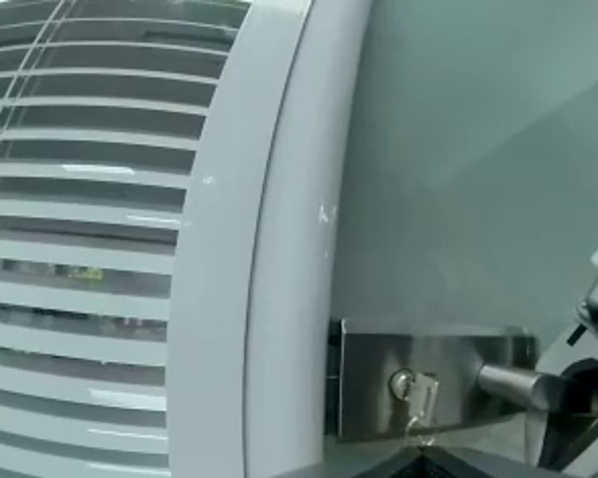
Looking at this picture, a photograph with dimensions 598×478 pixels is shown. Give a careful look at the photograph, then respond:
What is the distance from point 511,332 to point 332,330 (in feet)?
0.439

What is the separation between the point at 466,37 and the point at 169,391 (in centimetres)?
36.7

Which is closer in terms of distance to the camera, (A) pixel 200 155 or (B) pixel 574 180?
(A) pixel 200 155

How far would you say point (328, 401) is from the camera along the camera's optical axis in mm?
161

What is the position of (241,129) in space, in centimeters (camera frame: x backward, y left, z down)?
(-15.8, 3.0, -5.4)

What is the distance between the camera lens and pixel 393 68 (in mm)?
234

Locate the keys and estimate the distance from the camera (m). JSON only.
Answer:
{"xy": [415, 393], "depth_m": 0.160}

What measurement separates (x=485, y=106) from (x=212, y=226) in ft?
0.820

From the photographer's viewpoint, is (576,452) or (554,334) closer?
(576,452)

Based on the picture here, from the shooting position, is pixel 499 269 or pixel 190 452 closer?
pixel 190 452

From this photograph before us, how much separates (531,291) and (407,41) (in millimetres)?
247

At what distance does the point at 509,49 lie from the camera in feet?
0.863

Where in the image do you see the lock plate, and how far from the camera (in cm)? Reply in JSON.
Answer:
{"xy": [371, 375], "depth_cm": 16.3}

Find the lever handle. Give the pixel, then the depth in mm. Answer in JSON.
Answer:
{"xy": [497, 379], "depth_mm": 151}

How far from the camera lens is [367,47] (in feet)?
0.772

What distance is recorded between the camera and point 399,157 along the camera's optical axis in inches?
8.52

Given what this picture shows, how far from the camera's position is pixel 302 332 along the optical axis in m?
0.141

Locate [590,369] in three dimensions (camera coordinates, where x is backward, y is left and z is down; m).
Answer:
(-0.121, -0.178, 0.079)

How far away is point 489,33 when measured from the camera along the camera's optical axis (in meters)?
0.263

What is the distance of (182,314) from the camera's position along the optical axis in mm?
136
